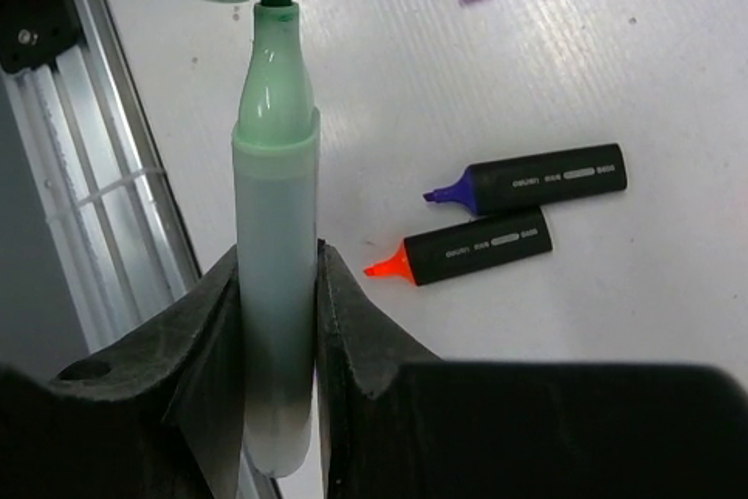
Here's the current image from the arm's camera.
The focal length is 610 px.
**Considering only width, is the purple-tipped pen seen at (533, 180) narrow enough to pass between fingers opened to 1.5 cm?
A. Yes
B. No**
B.

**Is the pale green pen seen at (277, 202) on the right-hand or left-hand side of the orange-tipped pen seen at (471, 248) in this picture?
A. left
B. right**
A.

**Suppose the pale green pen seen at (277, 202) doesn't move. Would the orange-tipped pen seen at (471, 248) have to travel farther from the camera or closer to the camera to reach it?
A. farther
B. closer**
B.

